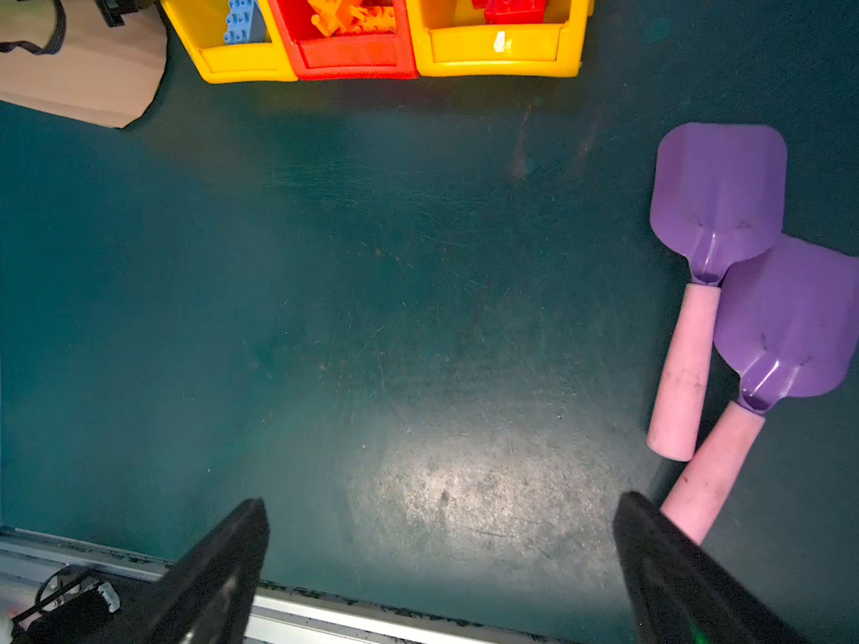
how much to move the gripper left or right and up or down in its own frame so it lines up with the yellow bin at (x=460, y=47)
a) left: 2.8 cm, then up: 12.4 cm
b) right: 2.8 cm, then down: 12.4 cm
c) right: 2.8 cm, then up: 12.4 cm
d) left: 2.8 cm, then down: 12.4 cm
c
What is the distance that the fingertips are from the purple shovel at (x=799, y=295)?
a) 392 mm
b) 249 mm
b
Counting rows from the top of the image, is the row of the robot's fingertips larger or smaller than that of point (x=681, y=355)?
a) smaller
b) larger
b
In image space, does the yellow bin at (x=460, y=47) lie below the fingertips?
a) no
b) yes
a
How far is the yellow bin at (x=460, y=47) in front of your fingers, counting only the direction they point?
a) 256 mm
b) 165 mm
a
